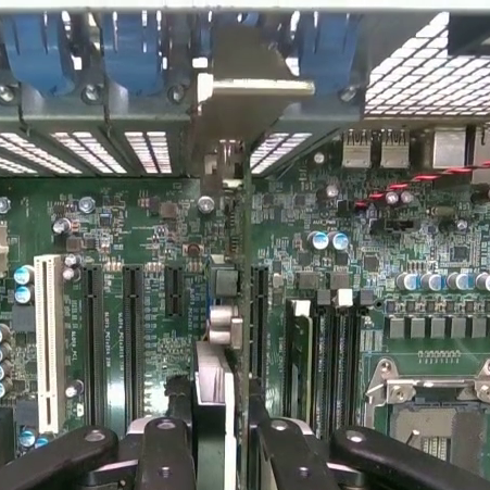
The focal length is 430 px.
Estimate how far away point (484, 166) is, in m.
0.158
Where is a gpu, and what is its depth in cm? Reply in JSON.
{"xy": [215, 376], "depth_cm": 12.9}
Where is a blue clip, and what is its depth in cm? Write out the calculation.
Pixel: (132, 50)
Opposite edges: (104, 56), (160, 52)
Span in the image = sqrt((160 - 104)^2 + (56 - 52)^2) = 56 px
Real span: about 1.1 cm
Depth = focal length * real span / span in the image = 430 * 1.1 / 56 = 8.4 cm
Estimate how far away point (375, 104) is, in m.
0.159
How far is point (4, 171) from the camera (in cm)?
18.9
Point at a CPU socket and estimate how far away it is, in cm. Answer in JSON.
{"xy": [434, 403], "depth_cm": 21.8}
